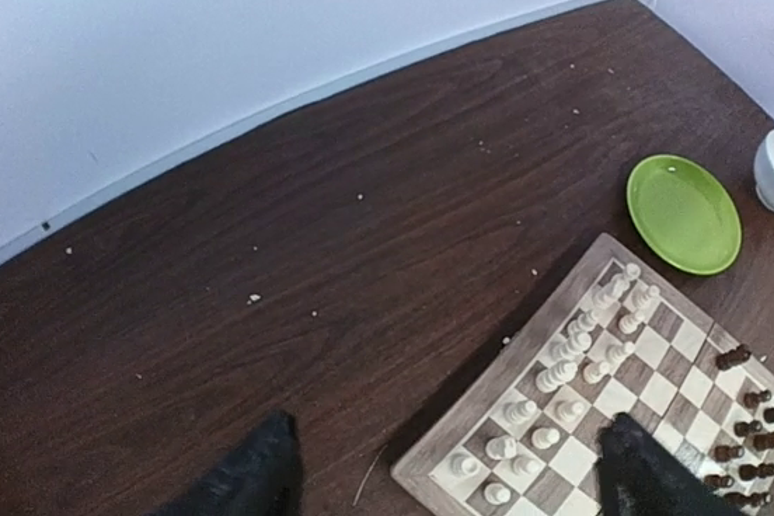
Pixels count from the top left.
the board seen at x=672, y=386 separation from fingertips (millimetres): 344
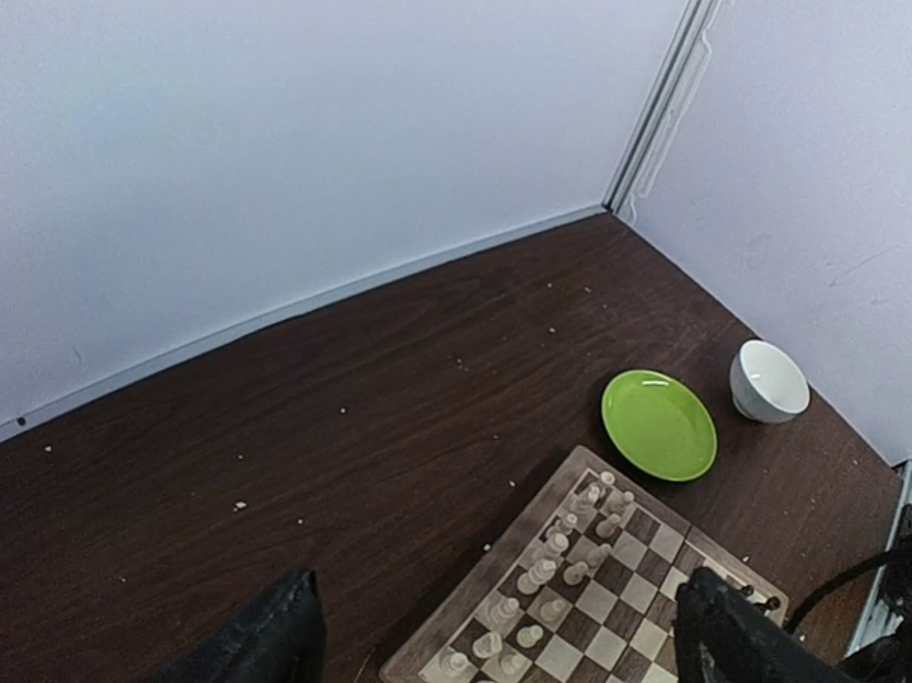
the board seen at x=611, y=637 separation from fingertips (millimetres): 346
